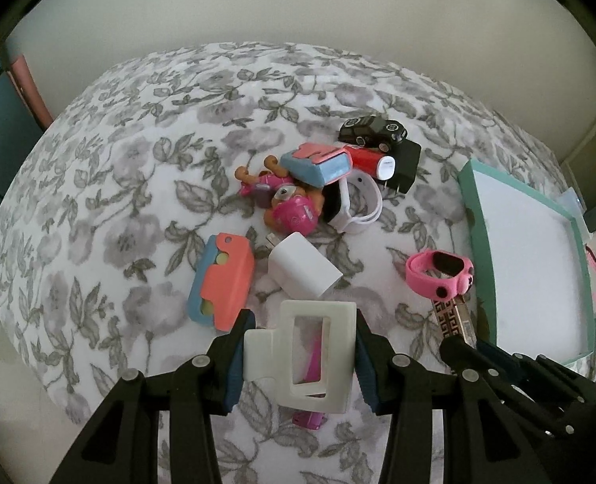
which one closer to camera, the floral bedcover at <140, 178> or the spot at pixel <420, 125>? floral bedcover at <140, 178>
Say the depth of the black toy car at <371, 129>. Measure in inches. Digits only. 8.1
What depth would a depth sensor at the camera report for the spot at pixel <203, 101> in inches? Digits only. 11.3
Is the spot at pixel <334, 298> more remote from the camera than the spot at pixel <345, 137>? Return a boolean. False
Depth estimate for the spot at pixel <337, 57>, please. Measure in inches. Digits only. 14.0
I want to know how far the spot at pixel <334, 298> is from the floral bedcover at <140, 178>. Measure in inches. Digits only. 9.4
